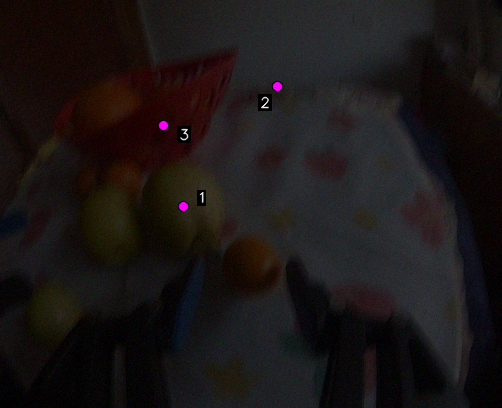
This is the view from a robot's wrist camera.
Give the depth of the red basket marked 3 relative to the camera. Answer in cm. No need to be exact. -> Maybe 17 cm.
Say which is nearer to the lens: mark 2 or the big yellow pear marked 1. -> The big yellow pear marked 1 is closer to the camera.
